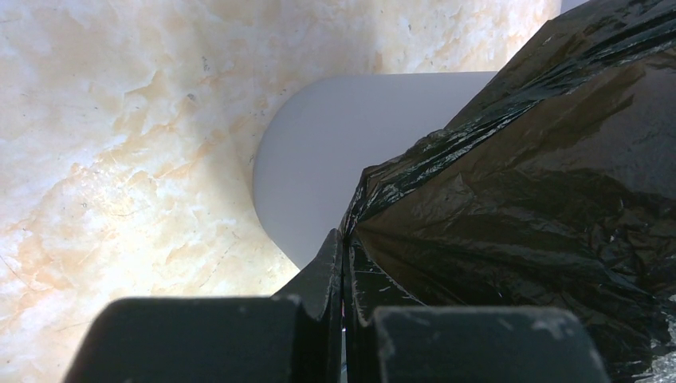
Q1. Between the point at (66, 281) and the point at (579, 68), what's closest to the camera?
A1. The point at (579, 68) is closer.

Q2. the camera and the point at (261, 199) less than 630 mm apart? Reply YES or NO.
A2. YES.

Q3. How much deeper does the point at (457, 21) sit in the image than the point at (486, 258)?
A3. 276 mm more distance.

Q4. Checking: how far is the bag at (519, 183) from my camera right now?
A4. It's 135 mm away.

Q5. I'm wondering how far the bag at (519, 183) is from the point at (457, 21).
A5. Somewhere around 352 mm.

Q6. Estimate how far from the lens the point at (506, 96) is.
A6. Roughly 141 mm.

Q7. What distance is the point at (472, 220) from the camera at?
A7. 140 mm or so.

